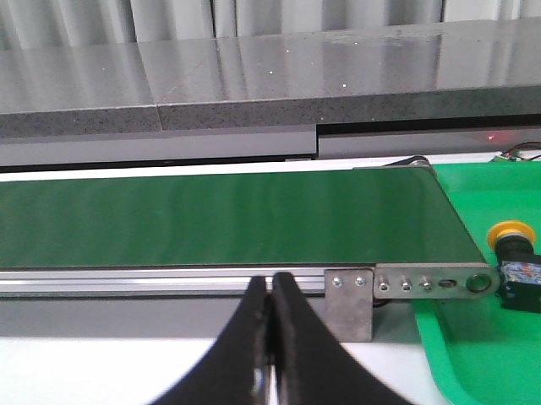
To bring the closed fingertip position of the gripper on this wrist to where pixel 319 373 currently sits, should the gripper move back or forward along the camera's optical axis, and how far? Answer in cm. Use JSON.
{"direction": "back", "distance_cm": 4.8}

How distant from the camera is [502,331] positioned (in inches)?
11.82

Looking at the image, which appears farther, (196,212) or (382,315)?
(196,212)

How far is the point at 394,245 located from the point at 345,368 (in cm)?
23.6

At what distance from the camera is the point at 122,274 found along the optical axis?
0.996 feet

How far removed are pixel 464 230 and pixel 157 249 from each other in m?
0.23

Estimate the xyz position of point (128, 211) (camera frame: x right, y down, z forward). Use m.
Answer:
(-0.130, 0.016, 0.370)

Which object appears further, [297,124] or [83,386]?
[297,124]

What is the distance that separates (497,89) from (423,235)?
323 millimetres

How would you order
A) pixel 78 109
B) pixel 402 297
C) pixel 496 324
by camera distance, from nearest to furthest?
pixel 402 297
pixel 496 324
pixel 78 109

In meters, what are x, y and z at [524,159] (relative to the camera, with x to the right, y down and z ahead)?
(0.309, -0.043, 0.515)

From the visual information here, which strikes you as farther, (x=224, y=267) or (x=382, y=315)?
(x=382, y=315)

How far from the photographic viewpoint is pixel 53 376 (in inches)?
11.93

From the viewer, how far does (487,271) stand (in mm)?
268

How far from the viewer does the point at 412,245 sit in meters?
0.29

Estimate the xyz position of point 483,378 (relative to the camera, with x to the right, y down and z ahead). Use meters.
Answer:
(0.135, 0.119, 0.268)

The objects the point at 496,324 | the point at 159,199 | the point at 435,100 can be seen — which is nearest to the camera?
the point at 496,324

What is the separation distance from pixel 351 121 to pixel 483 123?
176 mm

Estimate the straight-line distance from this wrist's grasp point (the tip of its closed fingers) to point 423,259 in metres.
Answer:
0.19

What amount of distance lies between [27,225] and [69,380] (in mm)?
141

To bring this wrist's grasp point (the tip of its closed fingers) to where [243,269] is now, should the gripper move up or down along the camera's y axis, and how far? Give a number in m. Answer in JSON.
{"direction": "down", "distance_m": 0.021}

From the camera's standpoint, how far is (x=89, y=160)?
62.7 cm

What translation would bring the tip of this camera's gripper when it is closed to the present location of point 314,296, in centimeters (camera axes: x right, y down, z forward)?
(2.9, 4.4, 18.8)

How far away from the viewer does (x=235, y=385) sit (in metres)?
0.07

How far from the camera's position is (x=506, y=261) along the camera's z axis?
326mm

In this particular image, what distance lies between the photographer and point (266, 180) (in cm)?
39.9

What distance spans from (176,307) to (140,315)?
0.03 m
